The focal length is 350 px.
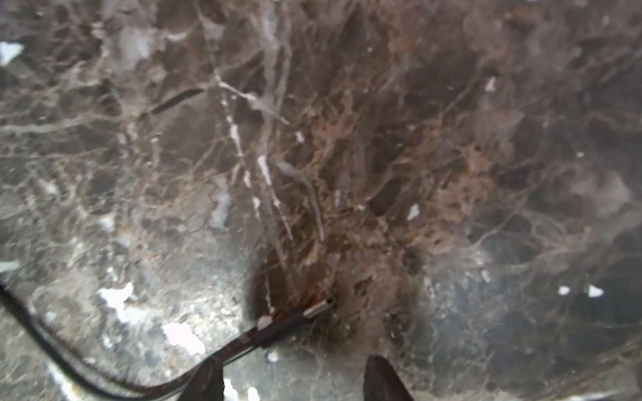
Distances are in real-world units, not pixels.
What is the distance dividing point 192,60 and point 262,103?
23mm

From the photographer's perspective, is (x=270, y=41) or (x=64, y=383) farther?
(x=64, y=383)

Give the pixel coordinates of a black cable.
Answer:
(271,331)

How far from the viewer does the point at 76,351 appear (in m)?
0.119

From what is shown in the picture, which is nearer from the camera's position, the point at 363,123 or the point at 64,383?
the point at 363,123

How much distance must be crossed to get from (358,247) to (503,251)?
1.59 inches

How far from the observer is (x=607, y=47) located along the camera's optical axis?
9.3 centimetres

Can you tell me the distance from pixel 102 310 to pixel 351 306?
8.2 cm

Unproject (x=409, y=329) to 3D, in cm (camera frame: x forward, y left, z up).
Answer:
(11.2, -2.6, -3.6)

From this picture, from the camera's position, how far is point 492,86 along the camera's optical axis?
0.316 feet

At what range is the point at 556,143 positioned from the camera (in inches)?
3.90

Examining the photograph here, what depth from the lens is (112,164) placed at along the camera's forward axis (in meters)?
0.104

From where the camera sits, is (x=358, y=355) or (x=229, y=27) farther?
(x=358, y=355)

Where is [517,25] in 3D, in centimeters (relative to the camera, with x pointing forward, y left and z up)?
(9.3, -5.0, 4.2)

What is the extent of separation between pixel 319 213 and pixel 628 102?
84 mm

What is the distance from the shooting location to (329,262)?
10.9 centimetres

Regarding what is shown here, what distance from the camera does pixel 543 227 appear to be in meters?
0.104

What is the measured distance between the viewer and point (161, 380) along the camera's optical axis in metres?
0.120
